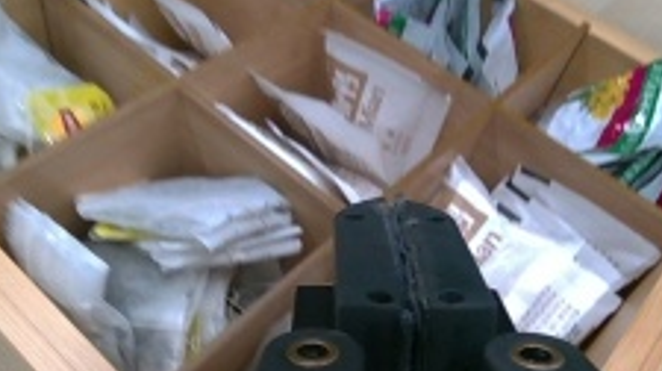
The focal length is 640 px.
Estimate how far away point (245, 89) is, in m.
0.210
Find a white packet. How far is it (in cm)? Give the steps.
Location: (60, 263)
Edge pixels: (9, 209), (135, 341)
Span in pixels = √((135 − 9)² + (341 − 209)²) = 182 px
Actual span ≈ 4.6 cm
Distance = focal length × actual span / span in pixels = 640 × 4.6 / 182 = 16.2 cm
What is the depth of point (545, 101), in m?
0.256
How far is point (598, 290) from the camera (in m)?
0.198
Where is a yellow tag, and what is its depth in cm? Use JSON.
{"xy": [63, 107], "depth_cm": 18.8}
